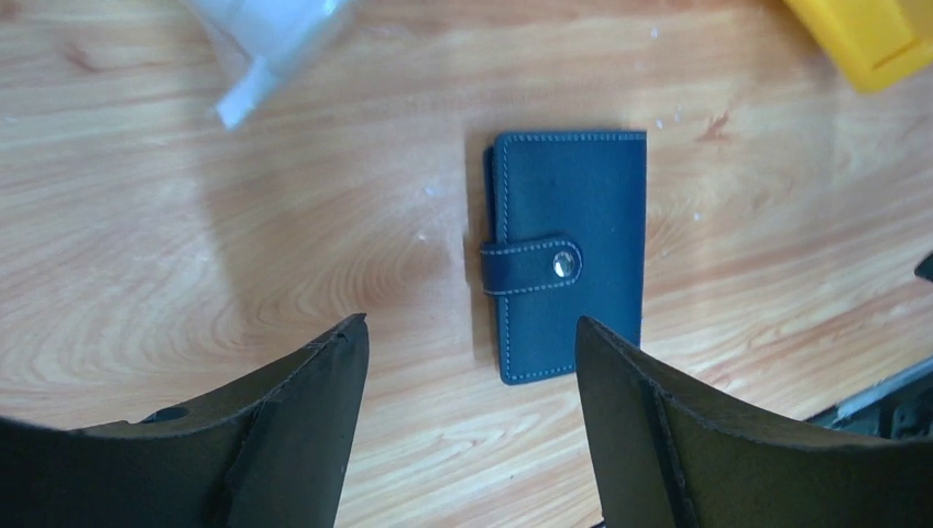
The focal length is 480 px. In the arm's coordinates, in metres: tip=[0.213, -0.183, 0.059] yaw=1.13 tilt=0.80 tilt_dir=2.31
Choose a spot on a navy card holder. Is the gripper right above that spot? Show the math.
Navy card holder: pixel (561, 252)
Going straight down, the gripper lands at: (424, 291)
Gap right in the picture ≈ 0.052 m
Gap up in the picture ≈ 0.017 m
Picture right, in the arm's axes = (cos(yaw), sin(yaw)) = (cos(1.13), sin(1.13)) = (0.427, 0.904)
Picture up, in the arm's axes = (-sin(yaw), cos(yaw)) = (-0.904, 0.427)
Move = gap right × picture right + gap up × picture up = 0.052 × (0.427, 0.904) + 0.017 × (-0.904, 0.427) = (0.007, 0.054) m
Goal = tip + move = (0.213, -0.183) + (0.007, 0.054) = (0.220, -0.129) m
Length of the move = √(0.007² + 0.054²) = 0.054 m
Lined up (within 0.02 m)? 0.054 ≥ 0.02, so no
